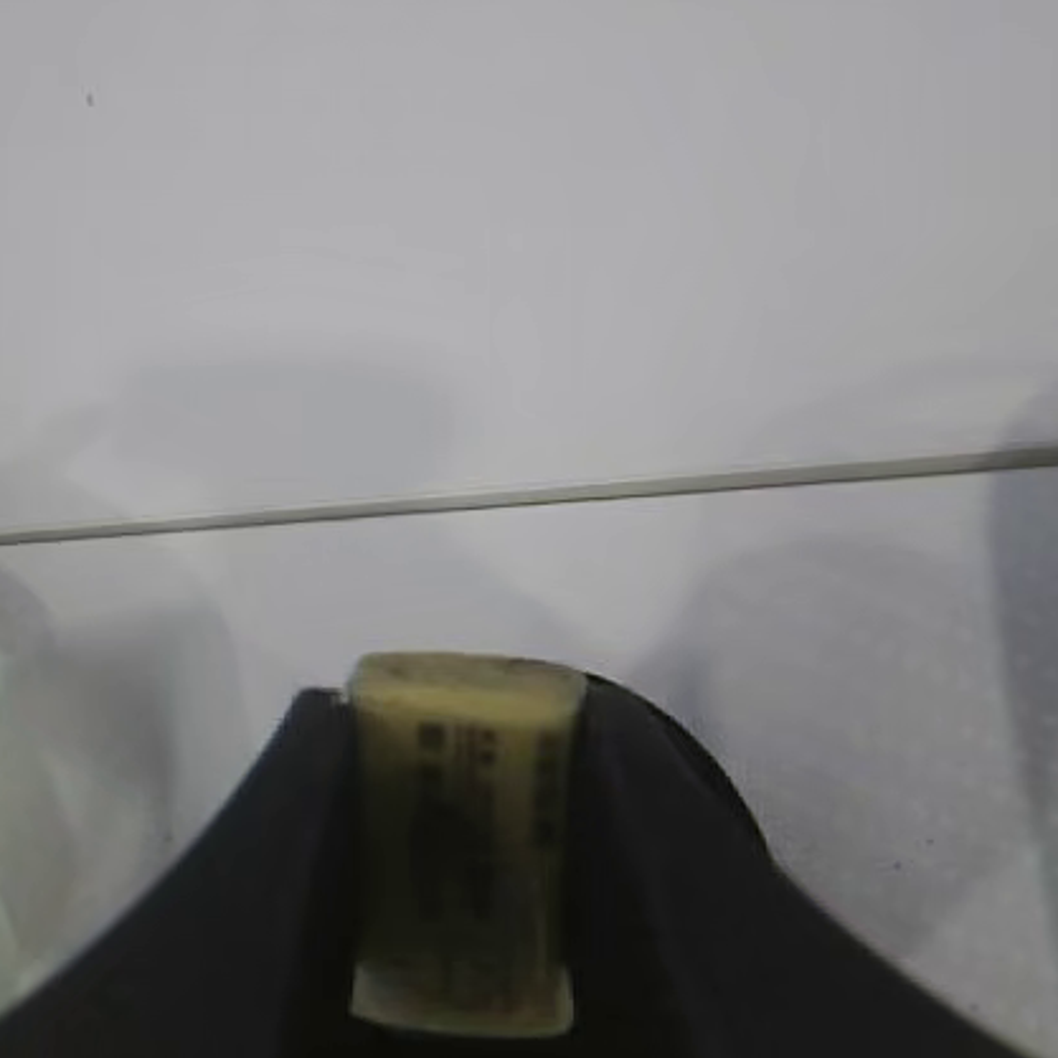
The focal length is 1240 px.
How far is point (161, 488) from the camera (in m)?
0.349
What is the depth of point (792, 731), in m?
0.285
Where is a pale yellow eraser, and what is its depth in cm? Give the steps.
Position in the image: (465, 843)
Opposite edges: (452, 1037), (466, 656)
Apparent span = √((466 − 452)² + (1037 − 656)²) = 381 px
True span ≈ 3.3 cm
Depth = focal length × true span / apparent span = 1240 × 3.3 / 381 = 10.7 cm
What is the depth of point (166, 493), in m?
0.348
